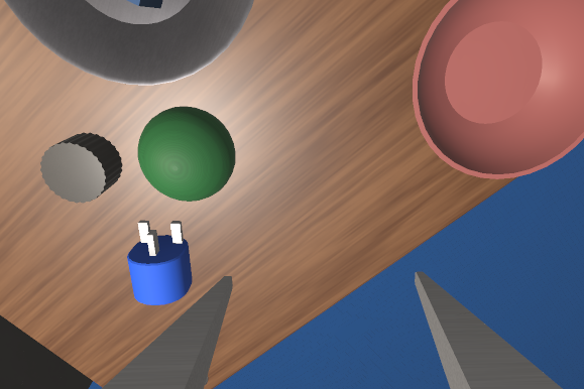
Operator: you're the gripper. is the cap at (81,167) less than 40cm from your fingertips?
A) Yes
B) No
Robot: A
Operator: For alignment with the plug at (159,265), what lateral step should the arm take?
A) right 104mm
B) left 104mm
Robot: B
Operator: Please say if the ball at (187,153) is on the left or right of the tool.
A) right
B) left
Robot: B
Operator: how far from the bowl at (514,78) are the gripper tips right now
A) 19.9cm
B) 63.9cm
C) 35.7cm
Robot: A
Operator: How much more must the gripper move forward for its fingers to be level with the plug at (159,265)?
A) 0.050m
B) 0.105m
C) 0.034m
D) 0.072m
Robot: B
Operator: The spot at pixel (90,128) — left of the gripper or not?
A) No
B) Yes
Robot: B
